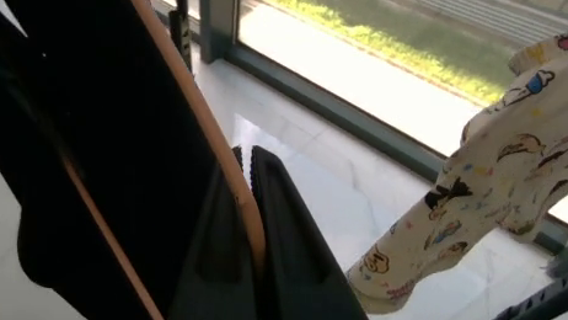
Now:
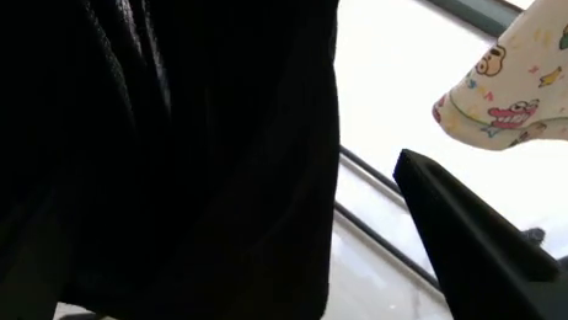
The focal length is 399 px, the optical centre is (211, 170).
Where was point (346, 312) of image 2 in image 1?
out of view
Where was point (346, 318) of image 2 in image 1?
out of view
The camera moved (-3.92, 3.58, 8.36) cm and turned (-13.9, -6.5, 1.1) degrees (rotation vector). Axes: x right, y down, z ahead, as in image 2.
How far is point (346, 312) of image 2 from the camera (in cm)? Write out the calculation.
Match in image 1: out of view, so can't triangulate
Depth ≈ 89.3 cm
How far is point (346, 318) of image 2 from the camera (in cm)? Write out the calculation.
Match in image 1: out of view, so can't triangulate
Depth ≈ 88.8 cm
